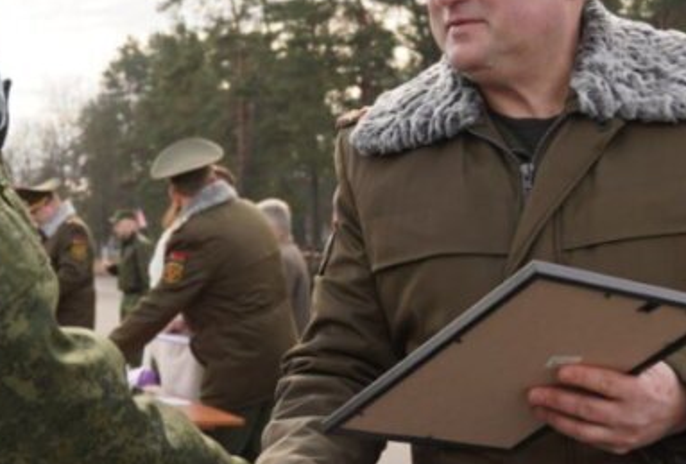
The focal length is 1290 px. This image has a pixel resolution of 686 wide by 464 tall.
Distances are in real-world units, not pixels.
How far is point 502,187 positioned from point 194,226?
5.00m

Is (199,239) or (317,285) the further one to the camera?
(199,239)

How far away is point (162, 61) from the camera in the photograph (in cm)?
5957

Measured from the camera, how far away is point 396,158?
2554 millimetres

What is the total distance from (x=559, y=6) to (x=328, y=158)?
44.0m

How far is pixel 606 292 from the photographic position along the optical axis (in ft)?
5.57

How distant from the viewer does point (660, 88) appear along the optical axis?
237 centimetres

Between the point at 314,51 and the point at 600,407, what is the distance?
41628 mm

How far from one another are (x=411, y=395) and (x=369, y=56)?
4131 cm

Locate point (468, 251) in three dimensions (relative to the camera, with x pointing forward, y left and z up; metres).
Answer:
(2.38, -0.23, -0.04)

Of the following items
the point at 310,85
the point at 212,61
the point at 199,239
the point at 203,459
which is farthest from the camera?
the point at 212,61

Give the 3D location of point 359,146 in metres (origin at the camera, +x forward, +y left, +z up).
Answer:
(2.62, -0.03, 0.18)

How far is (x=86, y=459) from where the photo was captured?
1581 millimetres

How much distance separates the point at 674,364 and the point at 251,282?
535 cm

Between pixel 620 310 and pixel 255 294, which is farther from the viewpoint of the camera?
pixel 255 294

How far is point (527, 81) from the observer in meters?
2.56

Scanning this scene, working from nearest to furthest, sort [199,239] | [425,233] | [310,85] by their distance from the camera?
[425,233] < [199,239] < [310,85]

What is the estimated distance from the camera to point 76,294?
32.9ft

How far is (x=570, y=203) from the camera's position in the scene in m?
2.33

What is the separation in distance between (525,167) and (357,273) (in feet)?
1.38

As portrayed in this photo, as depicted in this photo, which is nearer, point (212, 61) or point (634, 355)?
point (634, 355)

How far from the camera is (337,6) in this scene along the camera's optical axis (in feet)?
139

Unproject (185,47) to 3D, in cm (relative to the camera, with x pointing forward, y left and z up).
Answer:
(5361, 660, 773)
